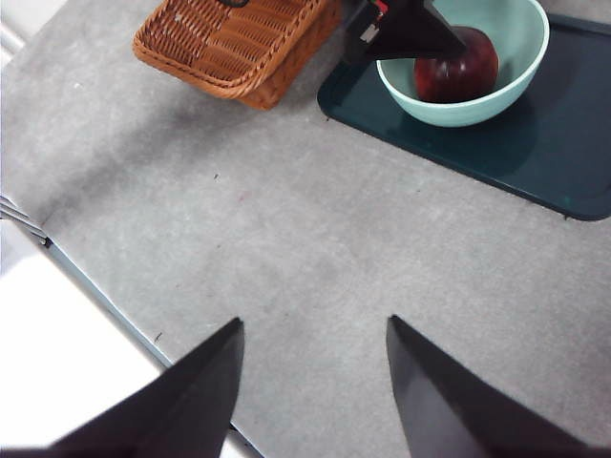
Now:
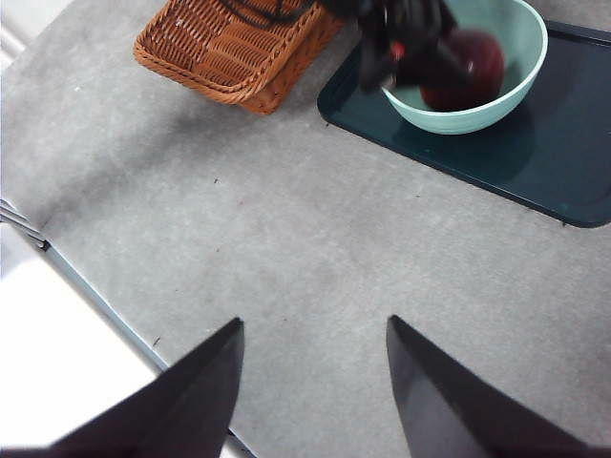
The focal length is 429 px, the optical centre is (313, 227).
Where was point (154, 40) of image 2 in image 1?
[153, 36]
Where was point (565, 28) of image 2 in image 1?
[566, 20]
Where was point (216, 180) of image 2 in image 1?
[216, 176]
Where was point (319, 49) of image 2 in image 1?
[319, 43]
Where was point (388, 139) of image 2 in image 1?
[388, 133]
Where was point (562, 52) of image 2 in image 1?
[563, 46]
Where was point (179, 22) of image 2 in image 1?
[178, 17]
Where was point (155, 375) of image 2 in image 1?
[157, 370]
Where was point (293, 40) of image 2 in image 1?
[293, 34]
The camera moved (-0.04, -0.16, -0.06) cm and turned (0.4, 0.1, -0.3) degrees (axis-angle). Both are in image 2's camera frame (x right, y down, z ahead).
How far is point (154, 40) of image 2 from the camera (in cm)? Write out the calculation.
Same point in image 1: (153, 36)
Lens distortion: small
With the camera's turn undone = (153, 36) rotated by (-0.4, -0.1, 0.3) degrees = (154, 39)
Shift in y = 39 − 40 = -1 px, too small to triangulate
Depth ≈ 47.0 cm
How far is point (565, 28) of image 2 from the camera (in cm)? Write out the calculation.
Same point in image 1: (566, 20)
Lens distortion: small
With the camera's turn undone = (566, 20) rotated by (-0.4, -0.1, 0.3) degrees = (565, 25)
Shift in y = 25 − 28 = -3 px, too small to triangulate
Depth ≈ 36.0 cm
